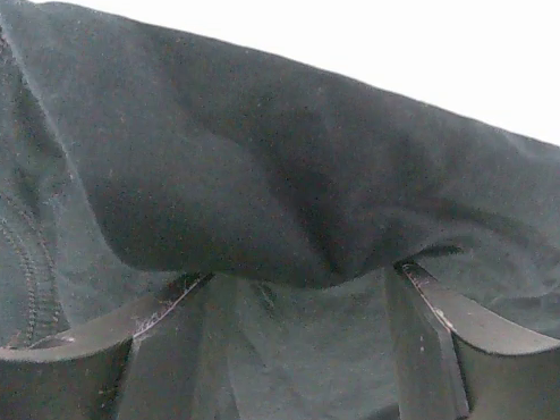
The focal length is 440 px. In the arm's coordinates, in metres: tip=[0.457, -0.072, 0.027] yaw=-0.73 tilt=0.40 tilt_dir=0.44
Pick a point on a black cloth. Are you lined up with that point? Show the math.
Black cloth: pixel (142, 154)
Going straight down, the gripper lands at: (308, 258)
Error right in the image ≈ -0.041 m
Error up in the image ≈ 0.047 m
Image right, in the arm's axes = (cos(yaw), sin(yaw)) = (cos(-0.73), sin(-0.73)) = (0.745, -0.667)
Image up, in the arm's axes = (-sin(yaw), cos(yaw)) = (0.667, 0.745)
Move = error right × image right + error up × image up = -0.041 × (0.745, -0.667) + 0.047 × (0.667, 0.745) = (0.001, 0.062) m
Target = tip + move = (0.457, -0.072) + (0.001, 0.062) = (0.458, -0.010) m
Length of the move = √(0.001² + 0.062²) = 0.062 m
Lined up (within 0.02 m)? 0.062 ≥ 0.02, so no
